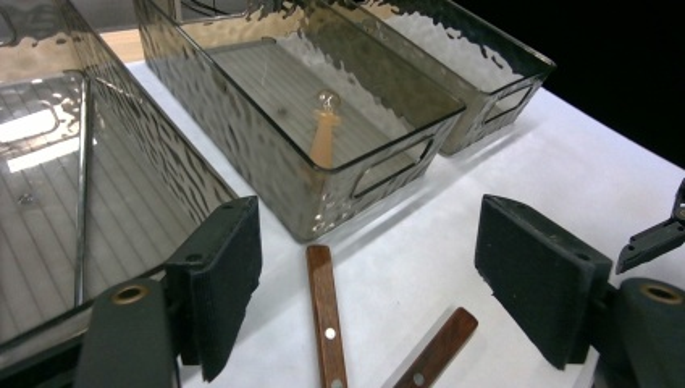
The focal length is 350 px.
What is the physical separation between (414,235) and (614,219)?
23.1cm

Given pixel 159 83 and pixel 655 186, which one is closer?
pixel 159 83

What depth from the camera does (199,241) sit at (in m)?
0.07

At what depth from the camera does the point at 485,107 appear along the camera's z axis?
0.31 metres

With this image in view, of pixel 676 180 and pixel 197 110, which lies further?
pixel 676 180

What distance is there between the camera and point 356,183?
0.22 metres

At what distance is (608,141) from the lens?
449 mm

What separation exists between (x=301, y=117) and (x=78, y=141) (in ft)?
0.58

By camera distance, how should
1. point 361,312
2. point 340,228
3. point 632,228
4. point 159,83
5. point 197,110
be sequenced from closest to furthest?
1. point 361,312
2. point 340,228
3. point 197,110
4. point 159,83
5. point 632,228

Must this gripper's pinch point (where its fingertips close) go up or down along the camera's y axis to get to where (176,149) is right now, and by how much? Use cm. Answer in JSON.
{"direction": "up", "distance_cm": 3.1}

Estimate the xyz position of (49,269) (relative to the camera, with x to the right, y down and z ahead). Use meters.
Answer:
(-0.164, 0.042, 0.195)

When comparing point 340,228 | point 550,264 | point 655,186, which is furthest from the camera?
point 655,186

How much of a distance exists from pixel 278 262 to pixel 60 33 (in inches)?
10.05

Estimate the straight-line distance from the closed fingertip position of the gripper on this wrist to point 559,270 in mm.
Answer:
55

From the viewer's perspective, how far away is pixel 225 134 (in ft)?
0.86

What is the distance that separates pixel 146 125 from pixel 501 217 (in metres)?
0.22

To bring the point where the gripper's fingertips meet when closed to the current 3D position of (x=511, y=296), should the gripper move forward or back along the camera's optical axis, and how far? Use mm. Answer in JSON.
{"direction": "back", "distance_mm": 27}

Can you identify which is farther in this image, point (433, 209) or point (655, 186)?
point (655, 186)

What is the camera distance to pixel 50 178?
0.23 metres

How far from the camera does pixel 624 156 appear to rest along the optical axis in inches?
17.07

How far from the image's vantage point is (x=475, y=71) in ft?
1.45

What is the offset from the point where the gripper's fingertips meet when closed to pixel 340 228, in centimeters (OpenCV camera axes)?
(-1.1, 2.0, 15.0)

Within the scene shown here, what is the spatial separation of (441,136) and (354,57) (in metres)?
0.12

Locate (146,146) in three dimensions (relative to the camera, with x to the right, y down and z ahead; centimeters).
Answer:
(-13.6, -3.3, 24.4)

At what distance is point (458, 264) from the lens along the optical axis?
10.50 inches

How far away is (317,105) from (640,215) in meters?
0.35

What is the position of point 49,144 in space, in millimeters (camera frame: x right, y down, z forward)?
(-209, -35, 248)
